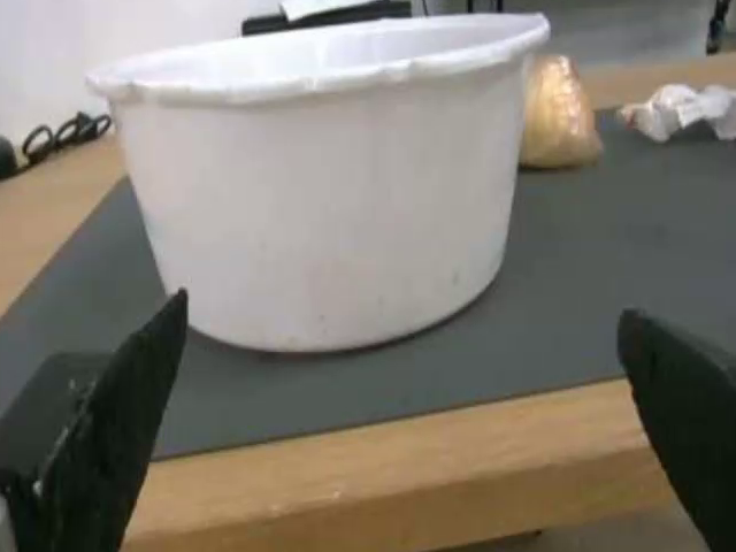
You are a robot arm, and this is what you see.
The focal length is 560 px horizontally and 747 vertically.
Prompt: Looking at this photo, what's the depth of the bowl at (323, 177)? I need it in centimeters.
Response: 20.3

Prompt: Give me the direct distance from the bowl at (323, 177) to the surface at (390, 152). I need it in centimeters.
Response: 2.5

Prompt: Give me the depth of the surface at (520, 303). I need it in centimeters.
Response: 26.5

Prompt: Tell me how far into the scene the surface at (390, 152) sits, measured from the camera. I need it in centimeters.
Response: 20.4

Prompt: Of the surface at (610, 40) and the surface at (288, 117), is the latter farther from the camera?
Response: No

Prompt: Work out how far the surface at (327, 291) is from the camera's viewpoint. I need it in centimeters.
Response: 22.3

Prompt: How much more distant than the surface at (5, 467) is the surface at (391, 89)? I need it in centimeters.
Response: 11.9

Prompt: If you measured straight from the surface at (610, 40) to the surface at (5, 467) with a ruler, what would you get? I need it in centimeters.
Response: 340.9

